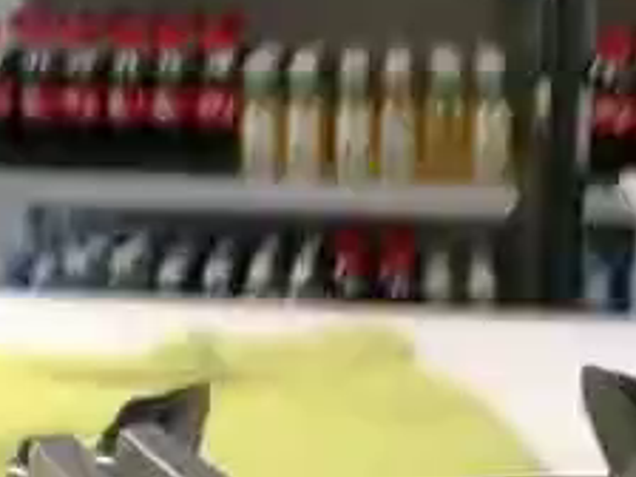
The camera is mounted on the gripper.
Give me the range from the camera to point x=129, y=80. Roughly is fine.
144 cm
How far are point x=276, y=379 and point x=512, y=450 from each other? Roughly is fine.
17 cm
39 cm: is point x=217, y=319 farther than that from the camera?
Yes
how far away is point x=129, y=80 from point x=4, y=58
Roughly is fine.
20 cm
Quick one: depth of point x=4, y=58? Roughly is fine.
147 cm
